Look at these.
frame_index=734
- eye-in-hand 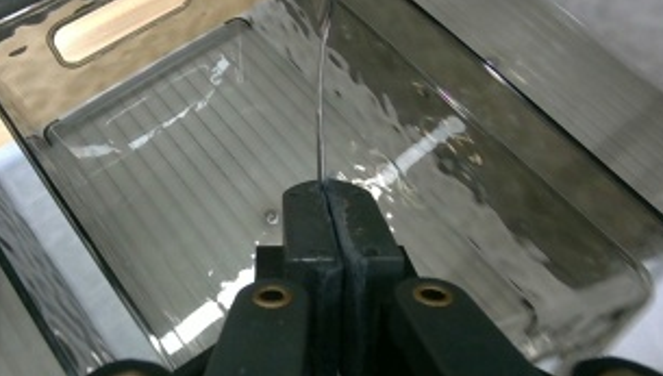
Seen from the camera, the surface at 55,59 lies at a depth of 23.4 centimetres.
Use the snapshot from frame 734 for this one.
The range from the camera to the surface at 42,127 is 25.7 centimetres.
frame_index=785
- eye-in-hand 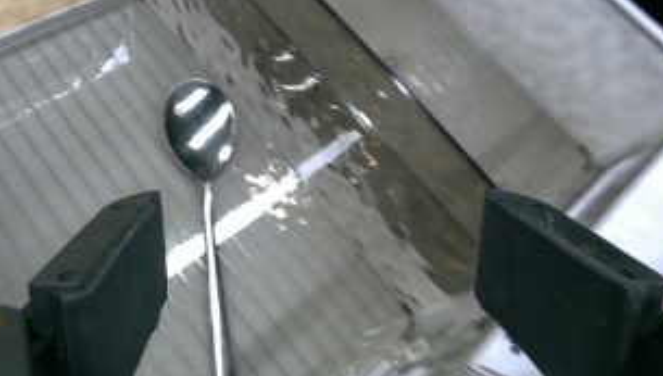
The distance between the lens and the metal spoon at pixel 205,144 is 22.9 centimetres.
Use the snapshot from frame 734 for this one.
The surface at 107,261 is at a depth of 23.2 centimetres.
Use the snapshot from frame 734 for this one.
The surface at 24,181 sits 24.5 centimetres from the camera.
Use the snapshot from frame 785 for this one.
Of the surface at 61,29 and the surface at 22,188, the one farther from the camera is the surface at 61,29.
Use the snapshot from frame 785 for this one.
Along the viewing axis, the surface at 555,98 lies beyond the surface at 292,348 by 10.4 centimetres.
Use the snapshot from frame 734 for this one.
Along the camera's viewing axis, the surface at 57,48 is 23.0 centimetres out.
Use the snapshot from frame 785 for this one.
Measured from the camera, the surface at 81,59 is 24.6 centimetres away.
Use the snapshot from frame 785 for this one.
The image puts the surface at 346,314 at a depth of 23.2 centimetres.
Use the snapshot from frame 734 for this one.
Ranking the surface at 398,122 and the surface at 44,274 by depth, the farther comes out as the surface at 398,122.
